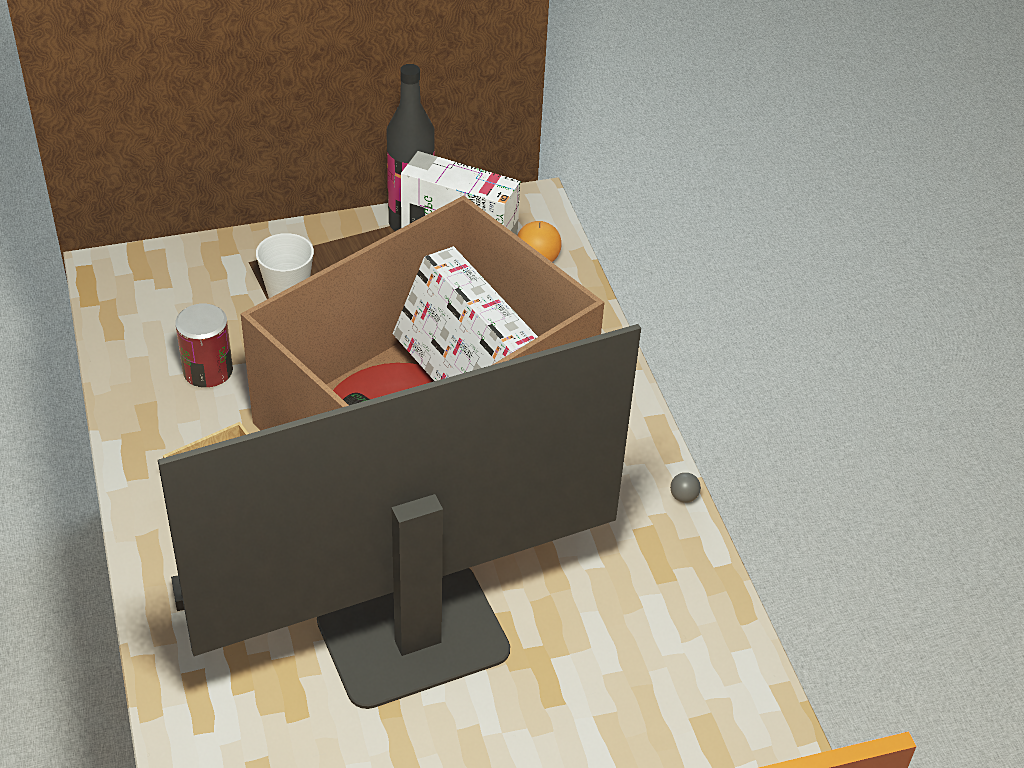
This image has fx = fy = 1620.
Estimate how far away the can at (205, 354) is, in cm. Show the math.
True size ~ 12.6 cm
Edge pixels: (199, 304), (209, 387)
Apparent size = sqrt((209 - 199)**2 + (387 - 304)**2) = 84 px
Depth = focal length * true size / apparent size = 1620 * 12.6 / 84 = 243.0 cm
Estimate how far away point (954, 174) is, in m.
4.145
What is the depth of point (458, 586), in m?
2.163
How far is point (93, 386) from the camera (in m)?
2.406
